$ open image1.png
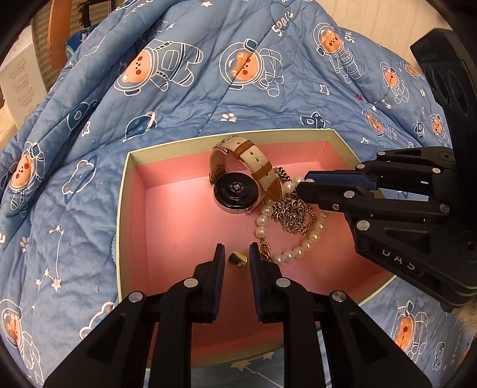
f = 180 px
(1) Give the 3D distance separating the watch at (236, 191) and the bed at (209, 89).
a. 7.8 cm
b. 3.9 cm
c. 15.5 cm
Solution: c
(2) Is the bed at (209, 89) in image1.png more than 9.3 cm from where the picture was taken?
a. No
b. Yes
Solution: b
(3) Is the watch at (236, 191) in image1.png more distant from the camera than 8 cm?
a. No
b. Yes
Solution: b
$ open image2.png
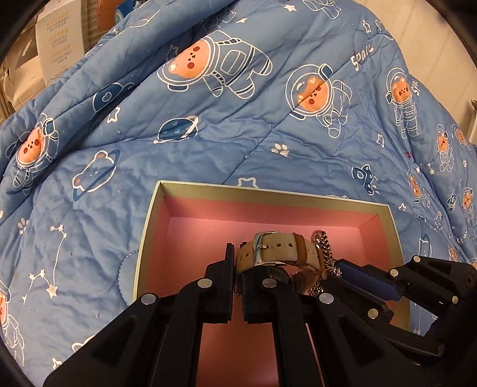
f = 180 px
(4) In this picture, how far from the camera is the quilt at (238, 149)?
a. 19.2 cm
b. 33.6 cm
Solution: a
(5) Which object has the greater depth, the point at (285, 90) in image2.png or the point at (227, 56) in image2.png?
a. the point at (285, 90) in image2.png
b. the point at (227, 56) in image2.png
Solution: a
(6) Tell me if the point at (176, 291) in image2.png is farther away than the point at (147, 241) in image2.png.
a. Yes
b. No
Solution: a
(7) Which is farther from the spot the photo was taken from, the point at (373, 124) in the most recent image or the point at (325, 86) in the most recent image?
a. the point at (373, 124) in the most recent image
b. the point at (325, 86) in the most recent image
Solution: a
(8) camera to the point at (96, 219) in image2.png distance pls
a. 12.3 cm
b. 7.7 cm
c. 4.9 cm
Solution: a
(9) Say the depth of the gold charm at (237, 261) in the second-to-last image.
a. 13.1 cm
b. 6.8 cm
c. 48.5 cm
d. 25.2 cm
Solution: a
